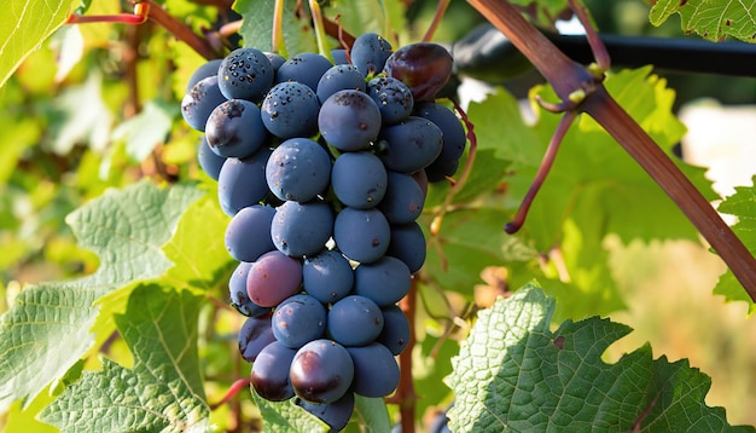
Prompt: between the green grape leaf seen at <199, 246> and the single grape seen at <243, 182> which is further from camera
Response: the green grape leaf

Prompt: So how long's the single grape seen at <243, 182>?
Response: ~2.0 centimeters

